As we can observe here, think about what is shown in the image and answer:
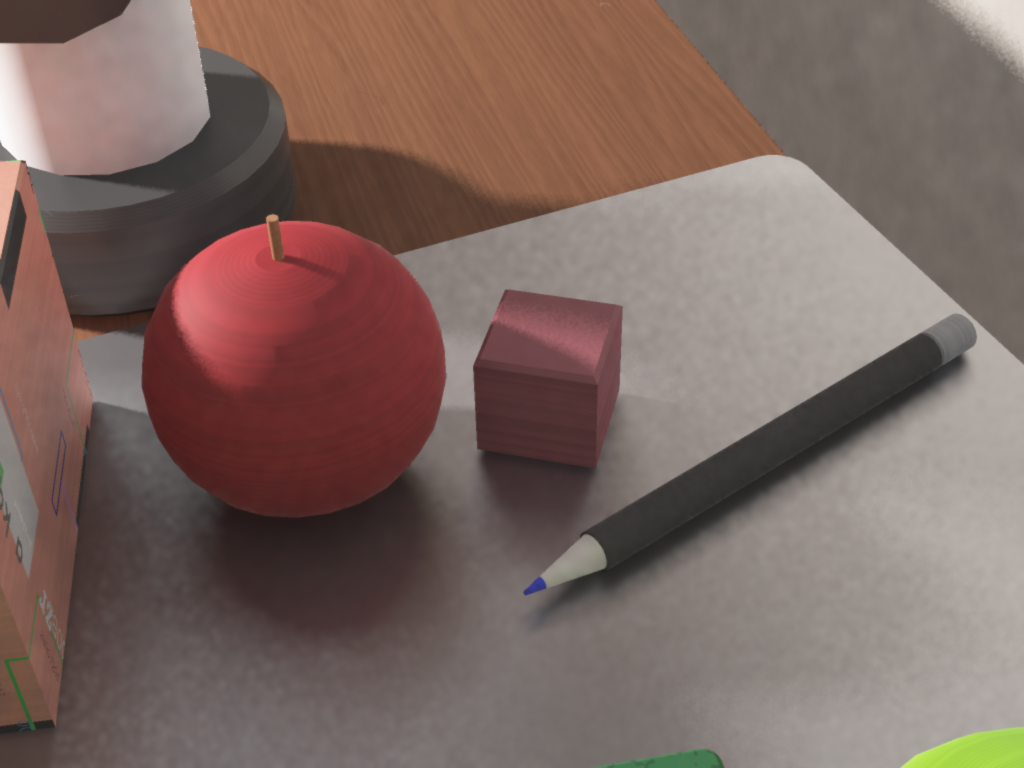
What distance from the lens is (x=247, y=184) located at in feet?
1.295

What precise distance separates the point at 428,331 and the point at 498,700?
0.264 ft

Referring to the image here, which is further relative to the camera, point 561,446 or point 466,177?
point 466,177

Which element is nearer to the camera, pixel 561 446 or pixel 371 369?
pixel 371 369

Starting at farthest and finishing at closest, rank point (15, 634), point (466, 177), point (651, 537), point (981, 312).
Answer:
1. point (981, 312)
2. point (466, 177)
3. point (651, 537)
4. point (15, 634)

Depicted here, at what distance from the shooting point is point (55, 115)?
37.7cm

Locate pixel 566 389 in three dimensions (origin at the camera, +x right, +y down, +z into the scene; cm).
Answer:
(1.2, 0.1, 33.3)

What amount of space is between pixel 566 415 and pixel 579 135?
0.153 metres

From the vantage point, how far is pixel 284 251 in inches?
12.28

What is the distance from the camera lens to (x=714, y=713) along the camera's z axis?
0.972 feet

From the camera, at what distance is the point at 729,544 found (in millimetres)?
331

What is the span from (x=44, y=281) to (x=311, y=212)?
11.8cm

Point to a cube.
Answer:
(548, 377)

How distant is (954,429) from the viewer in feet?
1.172

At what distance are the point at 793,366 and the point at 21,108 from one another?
0.211 m

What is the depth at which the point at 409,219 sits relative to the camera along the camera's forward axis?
1.416 ft

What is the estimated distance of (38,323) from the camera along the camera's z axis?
1.048 ft

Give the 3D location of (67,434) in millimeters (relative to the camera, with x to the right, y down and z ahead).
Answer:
(-103, 12, 337)
